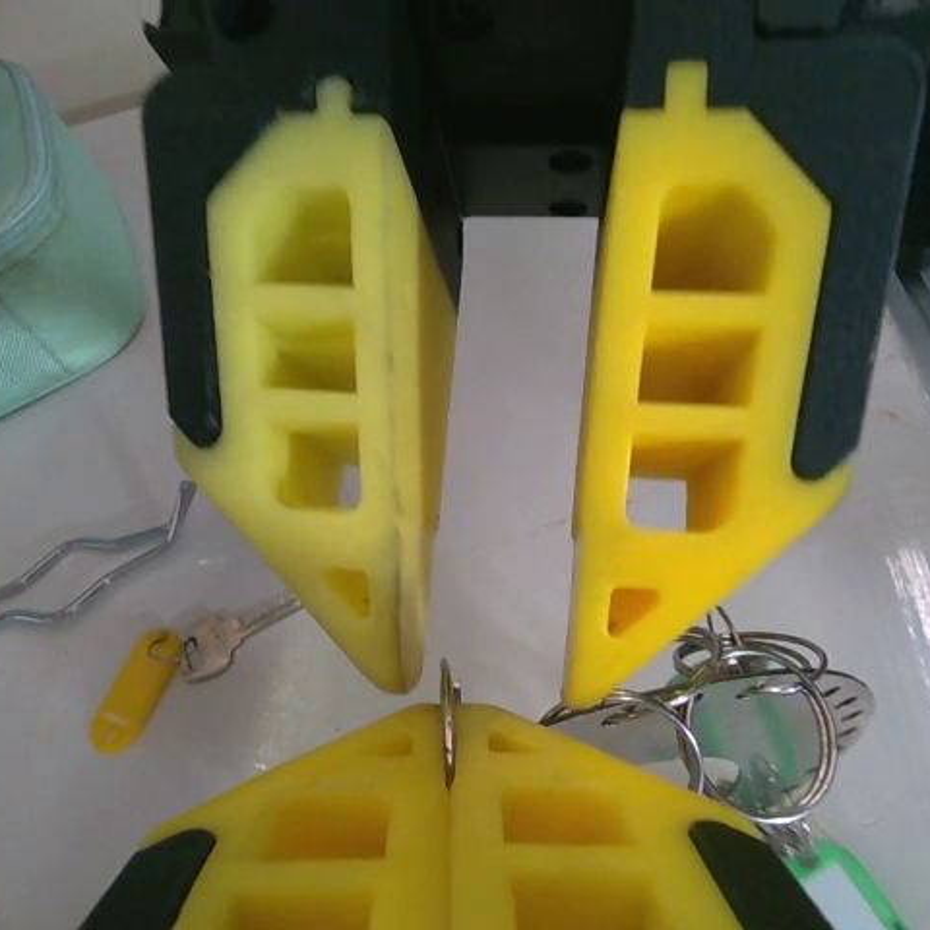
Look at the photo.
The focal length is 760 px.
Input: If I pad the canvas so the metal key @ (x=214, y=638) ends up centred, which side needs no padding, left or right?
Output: right
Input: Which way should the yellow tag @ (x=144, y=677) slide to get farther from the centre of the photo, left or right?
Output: left
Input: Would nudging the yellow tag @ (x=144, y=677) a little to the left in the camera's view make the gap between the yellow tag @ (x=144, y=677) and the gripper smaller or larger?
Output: larger
